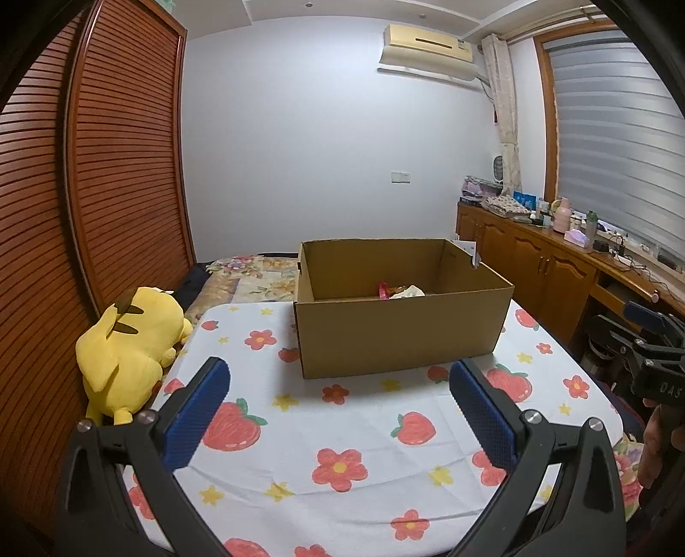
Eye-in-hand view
What distance separates the spot at (x=126, y=240) from the camera? (Unit: cm)

about 65.7 centimetres

Tell me the distance between the camera and the yellow plush toy near (x=128, y=355). (Unit: cm)

about 46.7 centimetres

Estimate the camera's range to the brown cardboard box near (x=397, y=330). (Unit: cm)

about 31.6 centimetres

How much more depth does the spot at (x=354, y=188) have than the spot at (x=160, y=213)? (Unit: cm)

about 120.9 centimetres

Estimate the true distance between the spot at (x=495, y=426) and the spot at (x=354, y=188). (Unit: cm)

about 220.4 centimetres

How much more depth does the spot at (x=315, y=221) have than the spot at (x=499, y=328)? (Unit: cm)

about 184.4 centimetres

How far from the brown cardboard box near (x=397, y=330) is the yellow plush toy near (x=128, y=355)? (Unit: cm)

about 61.8 centimetres

Which is at a greater distance from the camera, the spot at (x=517, y=359) or the spot at (x=495, y=426)?

the spot at (x=517, y=359)

